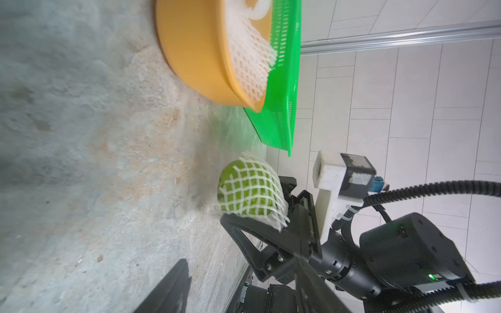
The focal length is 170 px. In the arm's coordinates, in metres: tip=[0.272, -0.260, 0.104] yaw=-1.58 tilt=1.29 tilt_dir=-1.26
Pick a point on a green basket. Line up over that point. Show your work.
Green basket: at (274, 122)
Going straight down, the gripper lands at: (117, 235)
Gap right in the picture ≈ 0.292 m
Gap up in the picture ≈ 0.087 m
Picture right, in the arm's axes = (cos(yaw), sin(yaw)) = (cos(-1.58), sin(-1.58)) = (-0.009, -1.000)
Picture up, in the arm's axes = (-sin(yaw), cos(yaw)) = (1.000, -0.009)
Move = gap right × picture right + gap up × picture up = 0.292 × (-0.009, -1.000) + 0.087 × (1.000, -0.009) = (0.084, -0.293) m
Target = tip + move = (0.272, -0.260) + (0.084, -0.293) = (0.356, -0.553) m
Distance to move = √(0.084² + (-0.293)²) = 0.305 m
Lined up before moving (within 0.02 m)? 0.305 ≥ 0.02, so no
